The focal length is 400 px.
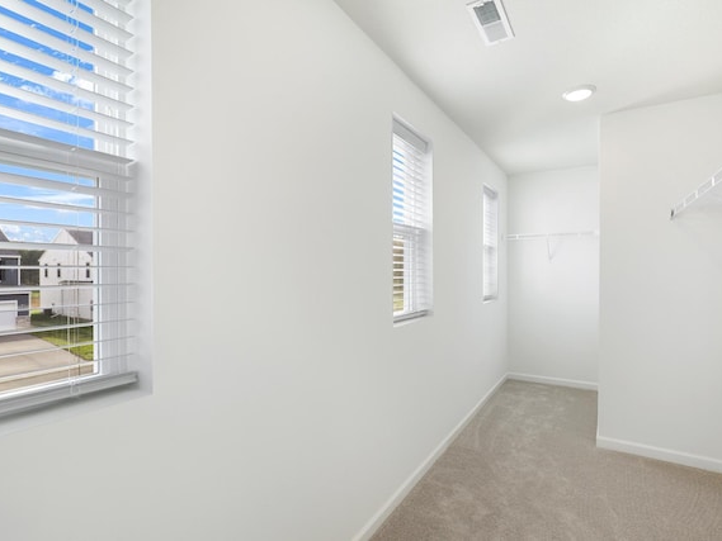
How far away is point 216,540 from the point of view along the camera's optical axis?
1.27 m

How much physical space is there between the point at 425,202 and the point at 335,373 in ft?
4.79

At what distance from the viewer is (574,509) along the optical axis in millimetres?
2260

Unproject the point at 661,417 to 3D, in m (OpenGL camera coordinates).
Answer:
(2.20, -1.08, -2.86)

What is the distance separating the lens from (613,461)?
111 inches

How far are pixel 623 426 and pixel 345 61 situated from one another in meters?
3.20

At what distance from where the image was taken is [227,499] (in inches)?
51.3

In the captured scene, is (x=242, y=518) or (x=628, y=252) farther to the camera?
(x=628, y=252)

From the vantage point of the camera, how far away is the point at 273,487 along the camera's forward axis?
4.85 feet

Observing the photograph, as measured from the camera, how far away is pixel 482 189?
390 centimetres

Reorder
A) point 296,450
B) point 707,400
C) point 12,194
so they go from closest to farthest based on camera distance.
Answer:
point 12,194, point 296,450, point 707,400

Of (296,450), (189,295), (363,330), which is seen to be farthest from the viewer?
(363,330)

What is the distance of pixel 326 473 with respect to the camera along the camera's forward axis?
1.76 meters

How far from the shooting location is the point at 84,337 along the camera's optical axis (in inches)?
42.3

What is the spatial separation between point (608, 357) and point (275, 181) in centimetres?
289

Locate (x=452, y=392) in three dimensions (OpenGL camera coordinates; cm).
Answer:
(73, -97, -318)

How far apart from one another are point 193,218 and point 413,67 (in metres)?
1.77

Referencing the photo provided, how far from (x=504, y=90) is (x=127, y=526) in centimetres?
290

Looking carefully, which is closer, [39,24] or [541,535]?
[39,24]

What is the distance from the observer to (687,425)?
2.78 m

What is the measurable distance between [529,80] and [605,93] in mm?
632

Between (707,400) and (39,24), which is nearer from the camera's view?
(39,24)

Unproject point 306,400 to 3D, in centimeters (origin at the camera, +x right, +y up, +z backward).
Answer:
(-22, -53, -164)
